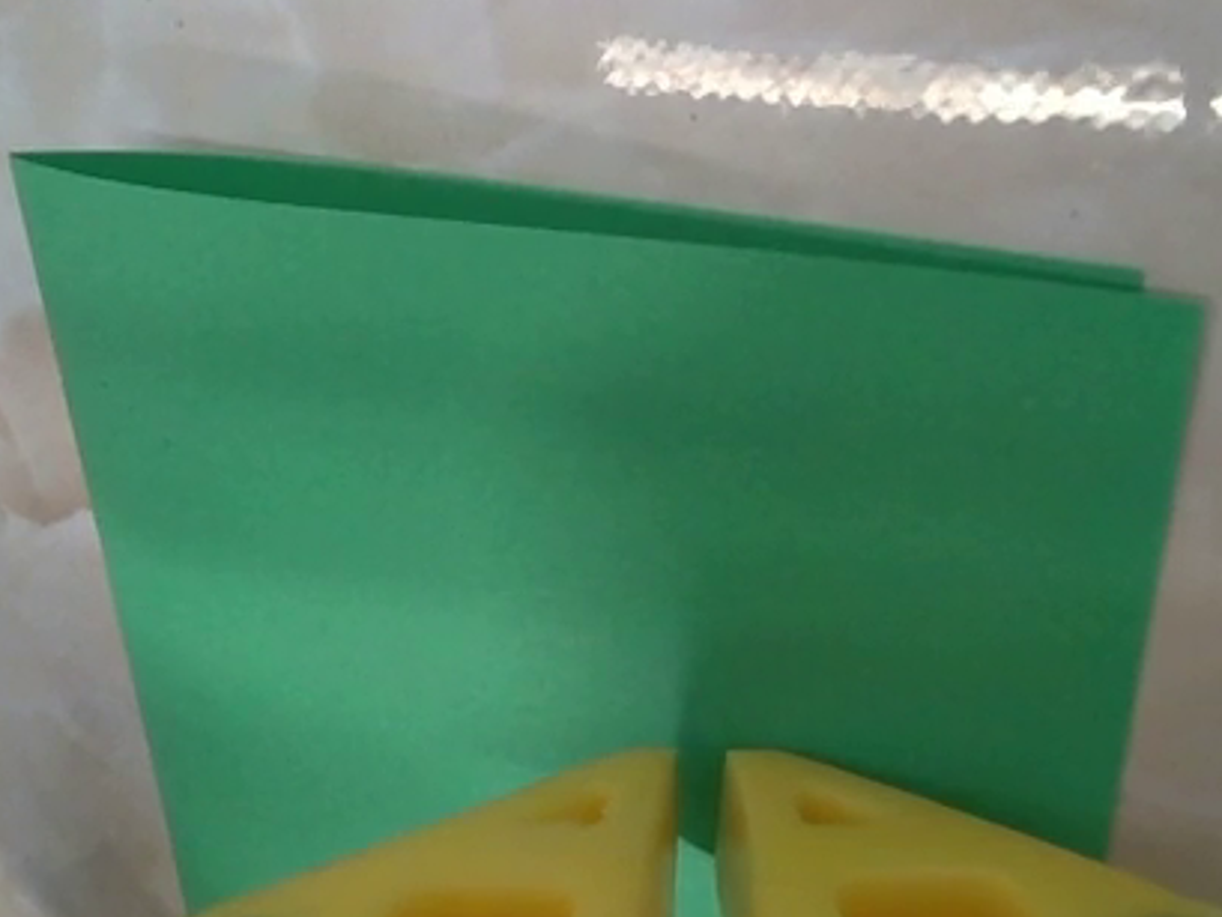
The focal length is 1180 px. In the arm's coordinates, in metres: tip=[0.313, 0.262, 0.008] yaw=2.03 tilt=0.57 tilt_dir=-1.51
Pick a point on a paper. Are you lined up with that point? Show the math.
Paper: at (494, 488)
Going straight down, the gripper lands at: (717, 796)
Offset right in the picture: about -0.018 m
Offset up in the picture: about 0.025 m
Picture right, in the arm's axes = (cos(yaw), sin(yaw)) = (cos(2.03), sin(2.03)) = (-0.443, 0.896)
Picture up, in the arm's axes = (-sin(yaw), cos(yaw)) = (-0.896, -0.443)
Move = offset right * picture right + offset up * picture up = -0.018 * (-0.443, 0.896) + 0.025 * (-0.896, -0.443) = (-0.014, -0.027) m
Goal = tip + move = (0.313, 0.262) + (-0.014, -0.027) = (0.299, 0.235) m
Distance to move = sqrt((-0.014)^2 + (-0.027)^2) = 0.030 m
Lined up (within 0.02 m)? 0.030 >= 0.02, so no
